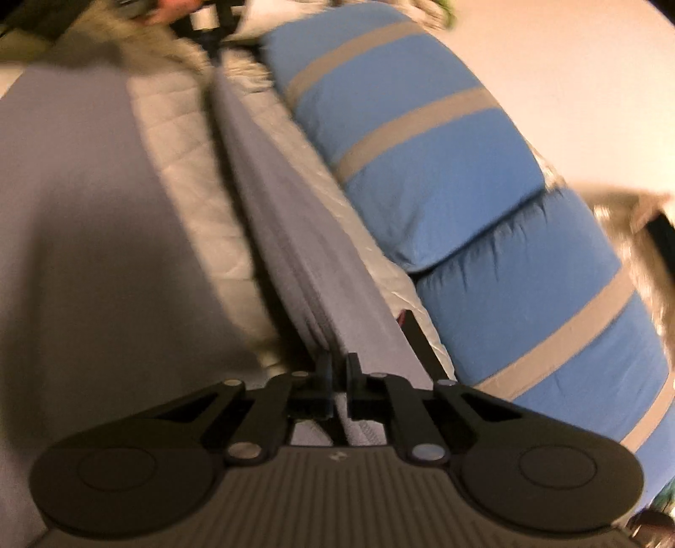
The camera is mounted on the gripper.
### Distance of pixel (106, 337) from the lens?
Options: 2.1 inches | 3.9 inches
3.9 inches

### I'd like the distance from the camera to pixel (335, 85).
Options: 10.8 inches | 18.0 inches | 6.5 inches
18.0 inches

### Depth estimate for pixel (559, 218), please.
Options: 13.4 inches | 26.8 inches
13.4 inches

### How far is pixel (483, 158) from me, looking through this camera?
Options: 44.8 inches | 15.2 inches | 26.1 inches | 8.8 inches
15.2 inches

